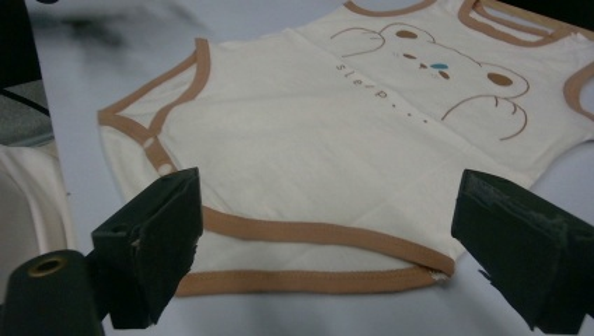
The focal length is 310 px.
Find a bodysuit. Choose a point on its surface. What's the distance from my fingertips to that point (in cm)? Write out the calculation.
Where the fingertips would meet: at (320, 185), depth ≈ 11.2 cm
Bodysuit: at (336, 126), depth ≈ 22.9 cm
Forward = object depth - fingertip depth = 22.9 - 11.2 = 11.7 cm
Right of the fingertips ≈ 2.2 cm
Down from the fingertips ≈ -3.7 cm
Total distance = √(forward² + right² + down²) = √(11.7² + 2.2² + (-3.7)²) = 12.5 cm
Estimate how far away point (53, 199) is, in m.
0.23
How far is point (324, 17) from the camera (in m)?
0.37
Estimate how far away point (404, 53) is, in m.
0.31
